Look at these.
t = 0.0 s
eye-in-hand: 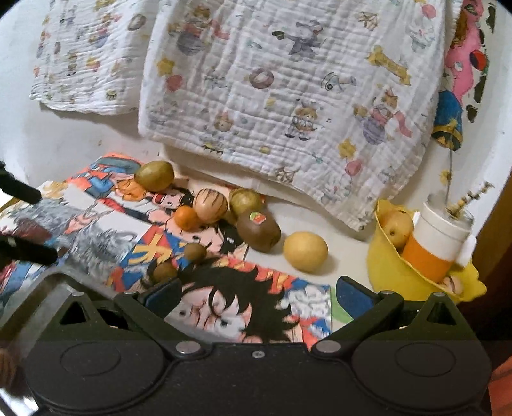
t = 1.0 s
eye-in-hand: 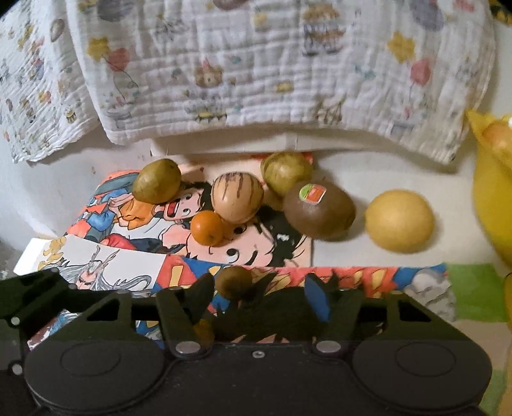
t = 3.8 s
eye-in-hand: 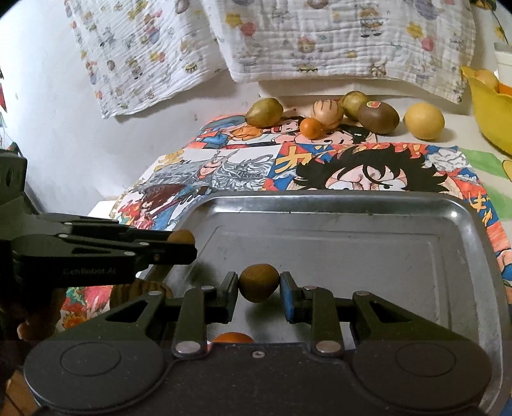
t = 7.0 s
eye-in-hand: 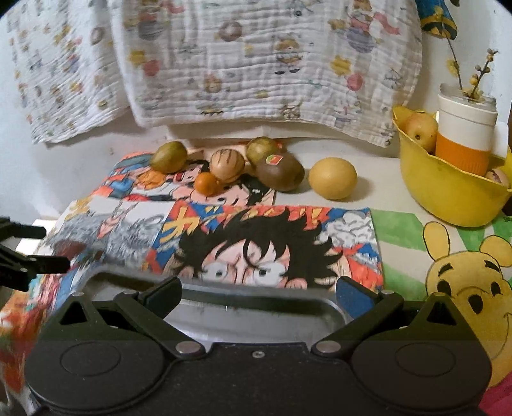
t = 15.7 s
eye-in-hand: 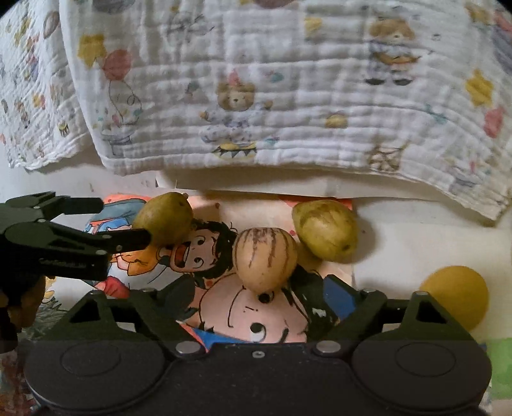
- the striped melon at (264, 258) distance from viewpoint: 0.174 metres
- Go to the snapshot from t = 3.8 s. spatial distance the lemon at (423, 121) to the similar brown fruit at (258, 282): 0.304 metres
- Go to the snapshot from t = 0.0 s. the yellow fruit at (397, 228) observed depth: 0.308 metres
